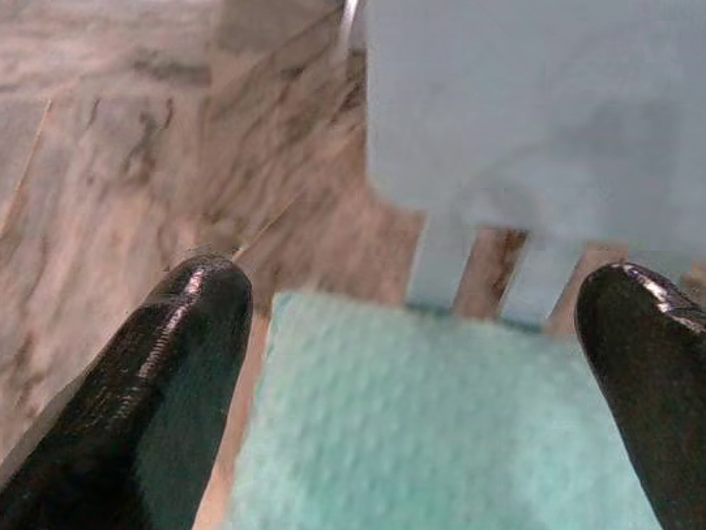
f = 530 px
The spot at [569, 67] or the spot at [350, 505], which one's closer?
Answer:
The spot at [569, 67].
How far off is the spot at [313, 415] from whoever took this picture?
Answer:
Approx. 39.8 centimetres.
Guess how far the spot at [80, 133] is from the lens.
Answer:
Approx. 101.2 centimetres.
